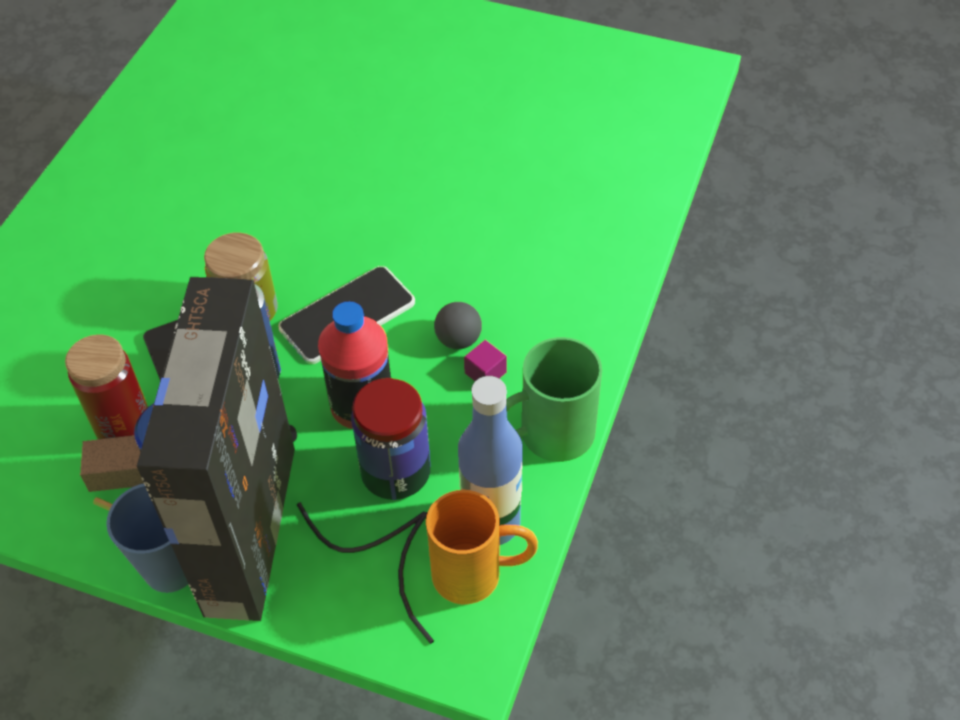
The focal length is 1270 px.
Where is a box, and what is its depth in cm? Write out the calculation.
Position in the image: (110, 464)
Opposite edges: (107, 438), (113, 488)
Size in pixels = √((113 − 107)² + (488 − 438)²) = 50 px
True size ≈ 5.2 cm
Depth = focal length × true size ÷ size in pixels = 1270 × 5.2 ÷ 50 = 132.1 cm
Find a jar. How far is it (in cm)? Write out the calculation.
Position in the image: (105, 386)
Opposite edges: (78, 399), (135, 376)
Size in pixels = √((135 − 78)² + (399 − 376)²) = 61 px
True size ≈ 6.0 cm
Depth = focal length × true size ÷ size in pixels = 1270 × 6.0 ÷ 61 = 124.9 cm
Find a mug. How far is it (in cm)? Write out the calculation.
Position in the image: (557, 418)
Opposite edges: (546, 459), (559, 337)
Size in pixels = √((559 − 546)² + (459 − 337)²) = 123 px
True size ≈ 13.1 cm
Depth = focal length × true size ÷ size in pixels = 1270 × 13.1 ÷ 123 = 135.3 cm
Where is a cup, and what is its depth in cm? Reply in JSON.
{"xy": [144, 533], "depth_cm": 124.6}
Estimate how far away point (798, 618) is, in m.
1.95
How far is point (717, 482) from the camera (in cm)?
209.2
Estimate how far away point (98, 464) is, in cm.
129.8
